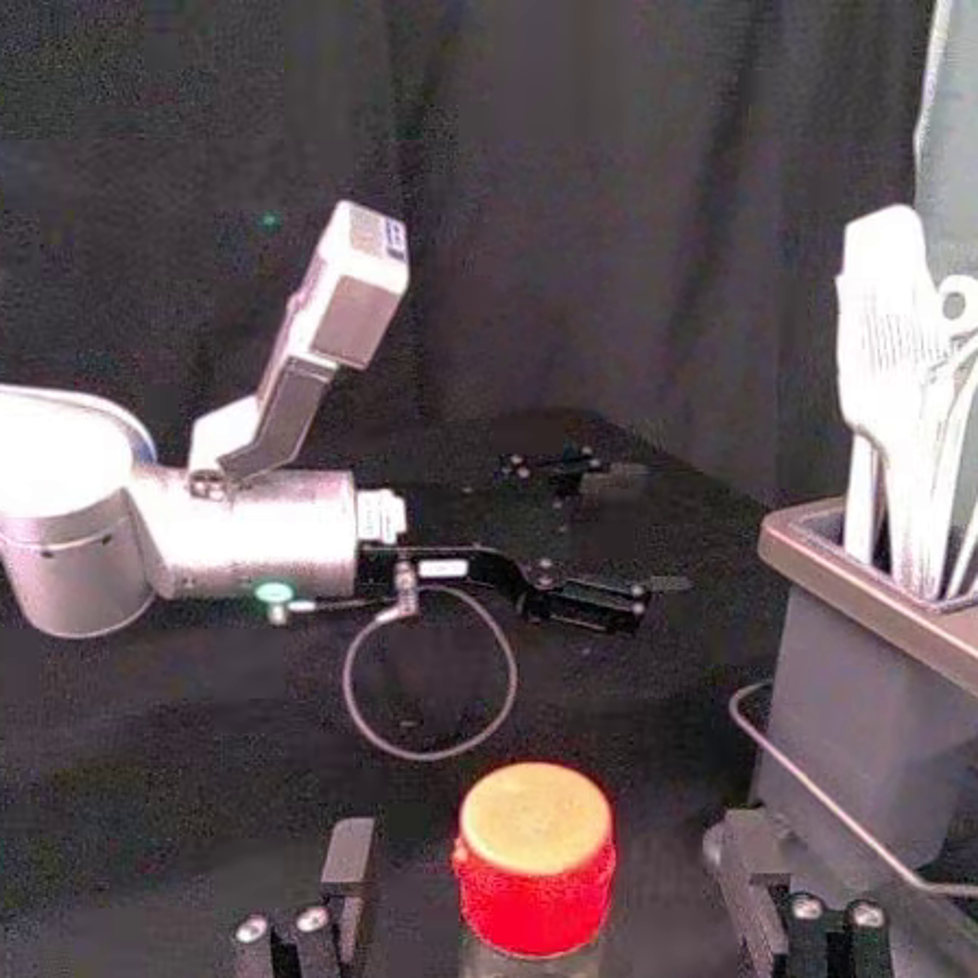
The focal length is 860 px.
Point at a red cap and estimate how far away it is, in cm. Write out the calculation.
Pixel: (533, 850)
Edges: (533, 765), (533, 955)
Apparent size = 955 - 765 = 190 px
Physical size ≈ 3.4 cm
Depth = focal length × physical size / apparent size = 860 × 3.4 / 190 = 15.4 cm
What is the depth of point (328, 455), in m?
0.77
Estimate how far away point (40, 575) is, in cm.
32.1
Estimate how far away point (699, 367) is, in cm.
90.1
